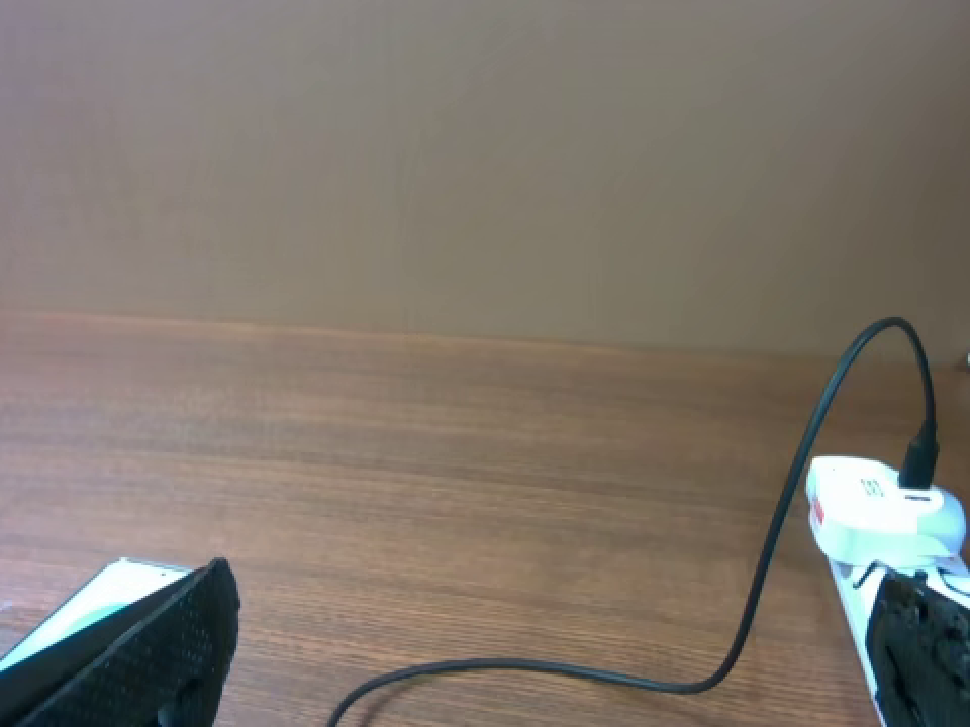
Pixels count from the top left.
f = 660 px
How far is the phone from the end of the gripper fingers, in centimeters? 33.8 centimeters
